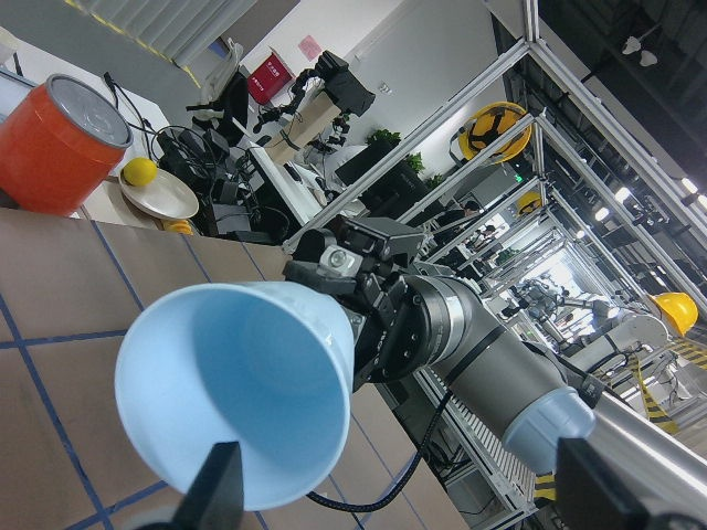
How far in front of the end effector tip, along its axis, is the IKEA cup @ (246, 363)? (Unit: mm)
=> 69 mm
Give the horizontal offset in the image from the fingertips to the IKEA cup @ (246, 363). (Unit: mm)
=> 61 mm to the left
